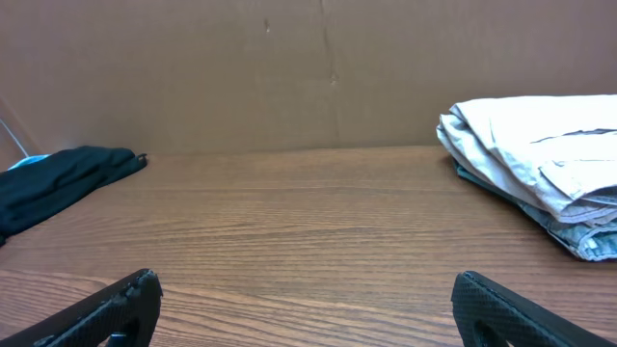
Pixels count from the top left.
What is the Euclidean distance from the gripper fingertips to the cloth located at <534, 143>?
A: 56.7 cm
B: 35.9 cm
-> B
